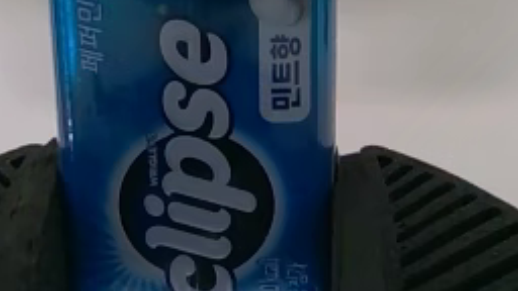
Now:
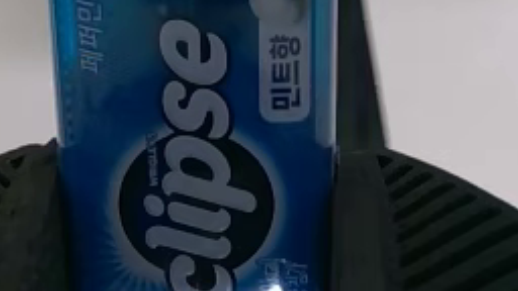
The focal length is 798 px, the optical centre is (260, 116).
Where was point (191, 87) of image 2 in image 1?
moved
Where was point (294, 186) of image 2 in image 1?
on the gripper
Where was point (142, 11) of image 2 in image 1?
moved
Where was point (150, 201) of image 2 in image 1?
moved
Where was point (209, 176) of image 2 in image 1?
moved
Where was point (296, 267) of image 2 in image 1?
moved
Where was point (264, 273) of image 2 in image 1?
moved
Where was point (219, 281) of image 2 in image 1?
moved
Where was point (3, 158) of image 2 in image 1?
on the gripper
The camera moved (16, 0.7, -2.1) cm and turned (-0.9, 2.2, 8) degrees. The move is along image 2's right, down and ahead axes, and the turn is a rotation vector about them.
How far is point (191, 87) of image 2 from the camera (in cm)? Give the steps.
Same point in image 1: it moved, so can't triangulate
Estimated depth ≈ 10.3 cm
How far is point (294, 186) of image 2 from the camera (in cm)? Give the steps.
Same point in image 1: it moves with the camera, so can't triangulate
Estimated depth ≈ 10.7 cm
